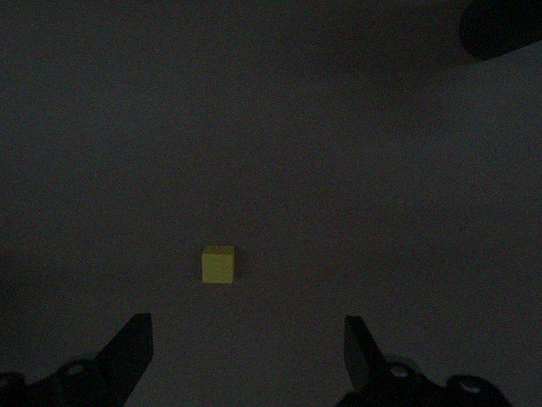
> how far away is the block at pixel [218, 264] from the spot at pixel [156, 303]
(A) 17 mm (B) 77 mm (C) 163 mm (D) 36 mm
(C)
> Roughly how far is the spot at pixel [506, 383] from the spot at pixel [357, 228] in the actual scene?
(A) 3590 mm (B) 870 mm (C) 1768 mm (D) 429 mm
(D)
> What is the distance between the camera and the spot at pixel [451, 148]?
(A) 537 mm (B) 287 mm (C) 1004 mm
(A)
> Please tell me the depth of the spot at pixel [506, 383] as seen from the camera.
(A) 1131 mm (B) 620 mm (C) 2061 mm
(B)
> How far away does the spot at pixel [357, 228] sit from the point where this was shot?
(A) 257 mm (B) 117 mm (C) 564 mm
(C)
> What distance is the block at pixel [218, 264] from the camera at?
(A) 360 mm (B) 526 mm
(B)
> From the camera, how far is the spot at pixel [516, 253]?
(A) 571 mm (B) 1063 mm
(A)
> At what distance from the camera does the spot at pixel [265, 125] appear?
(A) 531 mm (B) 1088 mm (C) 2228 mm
(A)
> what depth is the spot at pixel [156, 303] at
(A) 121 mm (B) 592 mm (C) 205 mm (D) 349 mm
(B)
